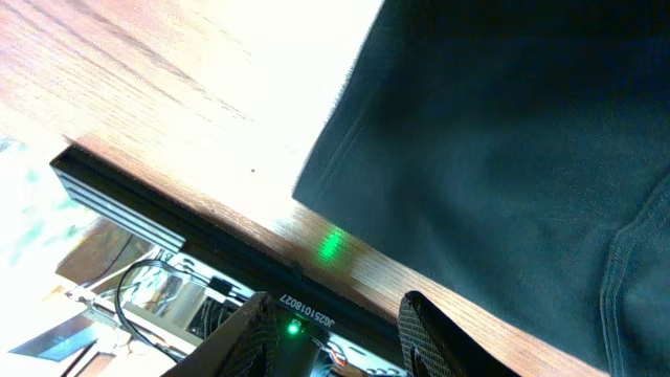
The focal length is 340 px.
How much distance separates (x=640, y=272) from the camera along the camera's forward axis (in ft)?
0.409

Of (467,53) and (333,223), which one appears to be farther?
(333,223)

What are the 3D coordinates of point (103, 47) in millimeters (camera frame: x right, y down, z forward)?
(-100, -60, 143)

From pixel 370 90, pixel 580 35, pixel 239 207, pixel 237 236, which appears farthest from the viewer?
pixel 237 236

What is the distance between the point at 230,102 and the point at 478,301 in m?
0.149

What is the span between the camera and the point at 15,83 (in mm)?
200

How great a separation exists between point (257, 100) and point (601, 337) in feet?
0.613

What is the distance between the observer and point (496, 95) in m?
0.094

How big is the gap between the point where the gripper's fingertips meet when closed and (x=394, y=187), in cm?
6.3

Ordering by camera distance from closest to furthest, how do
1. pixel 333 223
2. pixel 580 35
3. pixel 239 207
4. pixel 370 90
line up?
1. pixel 580 35
2. pixel 370 90
3. pixel 333 223
4. pixel 239 207

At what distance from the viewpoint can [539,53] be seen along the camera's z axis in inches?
3.22

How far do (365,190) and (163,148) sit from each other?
0.399 feet

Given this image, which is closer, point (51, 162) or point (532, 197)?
point (532, 197)

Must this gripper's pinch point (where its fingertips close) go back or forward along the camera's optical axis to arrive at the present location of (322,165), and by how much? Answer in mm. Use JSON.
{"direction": "forward", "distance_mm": 54}

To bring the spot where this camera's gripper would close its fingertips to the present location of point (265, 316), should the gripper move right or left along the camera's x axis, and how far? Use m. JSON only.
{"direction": "left", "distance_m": 0.018}

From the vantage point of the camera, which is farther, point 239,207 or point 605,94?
point 239,207

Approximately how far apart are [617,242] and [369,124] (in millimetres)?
96

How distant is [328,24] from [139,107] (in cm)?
12.1

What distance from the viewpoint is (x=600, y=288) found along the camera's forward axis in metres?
0.137

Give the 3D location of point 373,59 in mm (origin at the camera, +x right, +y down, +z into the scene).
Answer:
(10, -38, 100)

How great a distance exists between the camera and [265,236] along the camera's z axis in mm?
235

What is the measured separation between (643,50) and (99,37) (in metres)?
0.180

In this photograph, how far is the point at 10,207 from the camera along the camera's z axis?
0.775 metres

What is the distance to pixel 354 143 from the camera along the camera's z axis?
5.13 inches

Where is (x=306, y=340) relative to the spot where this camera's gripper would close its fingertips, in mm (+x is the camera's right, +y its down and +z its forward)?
(-23, 82, 164)

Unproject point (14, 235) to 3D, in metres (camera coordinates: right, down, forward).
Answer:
(-0.793, 0.113, 0.825)

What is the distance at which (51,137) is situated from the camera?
24.6cm
